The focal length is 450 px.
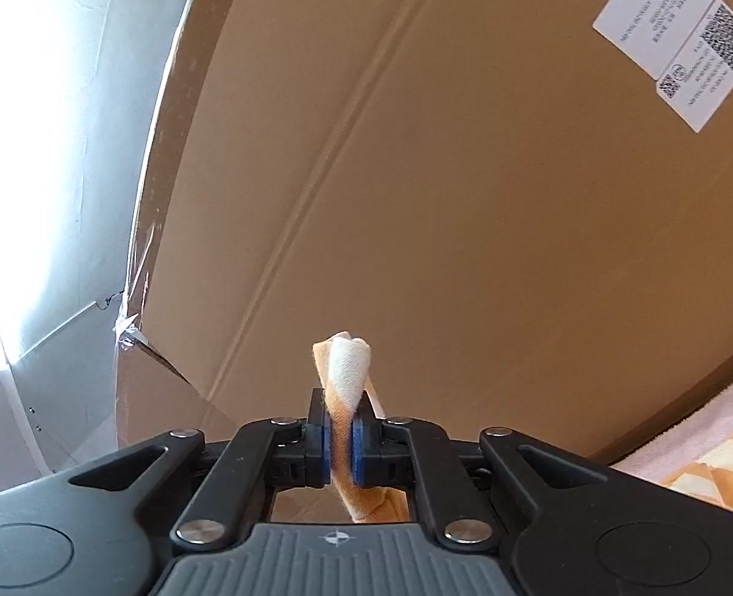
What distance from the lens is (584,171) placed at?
272 millimetres

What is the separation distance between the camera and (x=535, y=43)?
0.239 metres

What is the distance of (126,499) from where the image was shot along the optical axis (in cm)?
6.0

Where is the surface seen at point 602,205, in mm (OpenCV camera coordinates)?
(163, -64, 279)

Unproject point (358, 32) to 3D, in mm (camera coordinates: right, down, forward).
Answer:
(-3, -184, 277)

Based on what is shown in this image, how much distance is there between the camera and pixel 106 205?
4.954 ft

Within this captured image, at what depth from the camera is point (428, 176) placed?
313 millimetres

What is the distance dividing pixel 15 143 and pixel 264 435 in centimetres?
141.6

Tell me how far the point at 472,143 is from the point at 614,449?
317 mm

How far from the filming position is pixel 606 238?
0.951 feet

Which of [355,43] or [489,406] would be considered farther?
[489,406]

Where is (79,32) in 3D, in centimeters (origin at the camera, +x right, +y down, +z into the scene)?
(-79.3, -75.7, 92.5)

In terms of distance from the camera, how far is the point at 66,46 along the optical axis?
0.919 m

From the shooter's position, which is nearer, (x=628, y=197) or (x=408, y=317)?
(x=628, y=197)

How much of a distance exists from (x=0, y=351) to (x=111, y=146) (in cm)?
88.2

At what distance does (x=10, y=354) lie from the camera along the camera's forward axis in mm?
1398

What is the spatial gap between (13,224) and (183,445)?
155.5cm

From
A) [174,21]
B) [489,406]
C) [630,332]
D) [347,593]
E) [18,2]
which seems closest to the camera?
[347,593]

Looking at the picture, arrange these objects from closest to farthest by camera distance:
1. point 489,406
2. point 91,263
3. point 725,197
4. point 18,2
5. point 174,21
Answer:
1. point 725,197
2. point 489,406
3. point 18,2
4. point 174,21
5. point 91,263

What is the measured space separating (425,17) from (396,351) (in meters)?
0.274

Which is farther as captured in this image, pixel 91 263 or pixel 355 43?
pixel 91 263

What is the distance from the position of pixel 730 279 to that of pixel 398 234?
27.1 centimetres

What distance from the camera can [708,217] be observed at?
0.253m
